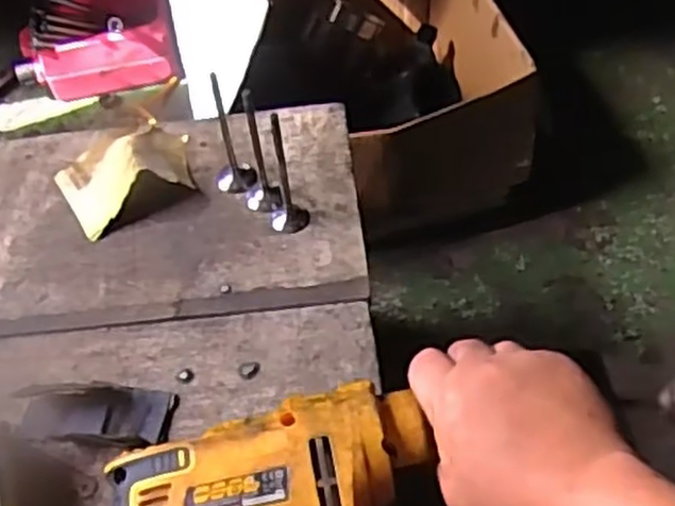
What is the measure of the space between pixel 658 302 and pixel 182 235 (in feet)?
1.859

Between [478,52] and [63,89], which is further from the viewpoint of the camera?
[63,89]

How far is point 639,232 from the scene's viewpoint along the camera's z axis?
952 millimetres

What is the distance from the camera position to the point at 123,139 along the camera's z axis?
2.028 ft

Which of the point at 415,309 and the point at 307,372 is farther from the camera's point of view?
the point at 415,309

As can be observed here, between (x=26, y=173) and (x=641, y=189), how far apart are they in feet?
2.353

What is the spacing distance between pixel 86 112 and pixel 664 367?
807 mm

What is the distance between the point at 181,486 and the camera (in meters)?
0.416

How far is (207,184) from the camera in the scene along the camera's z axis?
61.7 cm

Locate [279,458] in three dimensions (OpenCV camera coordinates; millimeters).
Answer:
(-31, 108, 419)

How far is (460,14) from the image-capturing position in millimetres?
967

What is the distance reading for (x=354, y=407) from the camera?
1.422 feet

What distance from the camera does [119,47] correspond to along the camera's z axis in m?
1.059

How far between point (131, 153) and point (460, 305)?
436mm

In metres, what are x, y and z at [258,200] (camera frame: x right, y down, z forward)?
(-0.060, -0.040, 0.606)

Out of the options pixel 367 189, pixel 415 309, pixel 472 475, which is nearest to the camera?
pixel 472 475

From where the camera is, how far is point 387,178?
2.668ft

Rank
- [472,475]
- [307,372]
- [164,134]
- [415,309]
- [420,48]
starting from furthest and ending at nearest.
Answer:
[420,48] → [415,309] → [164,134] → [307,372] → [472,475]

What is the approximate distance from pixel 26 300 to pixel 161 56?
0.591 m

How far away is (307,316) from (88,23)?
2.270ft

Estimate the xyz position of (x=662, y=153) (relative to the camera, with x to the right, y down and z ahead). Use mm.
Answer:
(412, -126, 1020)

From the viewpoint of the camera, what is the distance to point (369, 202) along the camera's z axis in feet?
2.730

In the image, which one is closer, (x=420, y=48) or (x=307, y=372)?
(x=307, y=372)
